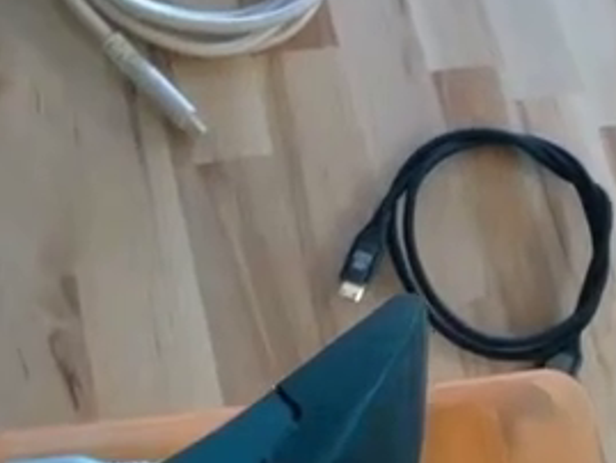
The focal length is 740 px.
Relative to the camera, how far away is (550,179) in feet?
1.238

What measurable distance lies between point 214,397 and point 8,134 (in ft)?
0.445

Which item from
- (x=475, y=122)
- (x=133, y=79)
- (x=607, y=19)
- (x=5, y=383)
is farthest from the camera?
(x=607, y=19)

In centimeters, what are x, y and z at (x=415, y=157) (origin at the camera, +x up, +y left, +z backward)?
(3.6, -5.2, -35.8)

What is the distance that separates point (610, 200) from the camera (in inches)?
15.06

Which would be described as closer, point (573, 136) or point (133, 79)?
point (133, 79)

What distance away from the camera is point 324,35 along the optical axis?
1.226 feet

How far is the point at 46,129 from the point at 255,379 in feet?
0.442

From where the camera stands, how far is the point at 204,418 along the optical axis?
31.6 cm

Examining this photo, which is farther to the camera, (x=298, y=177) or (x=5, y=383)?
(x=298, y=177)

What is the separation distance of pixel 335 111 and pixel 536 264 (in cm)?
12.6

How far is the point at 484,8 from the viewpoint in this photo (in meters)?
0.396

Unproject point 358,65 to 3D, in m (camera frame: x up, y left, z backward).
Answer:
(0.083, -0.026, -0.373)

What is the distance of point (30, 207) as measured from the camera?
329 mm

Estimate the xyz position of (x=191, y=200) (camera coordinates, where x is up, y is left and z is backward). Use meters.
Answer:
(0.014, 0.048, -0.341)

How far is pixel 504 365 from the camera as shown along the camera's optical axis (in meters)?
0.348

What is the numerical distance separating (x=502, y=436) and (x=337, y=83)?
18.6cm

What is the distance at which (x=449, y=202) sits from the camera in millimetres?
364

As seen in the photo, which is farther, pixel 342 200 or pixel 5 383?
pixel 342 200

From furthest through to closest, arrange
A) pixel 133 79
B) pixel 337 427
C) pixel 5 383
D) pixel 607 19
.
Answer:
1. pixel 607 19
2. pixel 133 79
3. pixel 5 383
4. pixel 337 427

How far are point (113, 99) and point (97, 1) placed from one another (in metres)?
0.041

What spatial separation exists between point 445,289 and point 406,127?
3.29 inches

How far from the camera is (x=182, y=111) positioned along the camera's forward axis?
33.6 centimetres
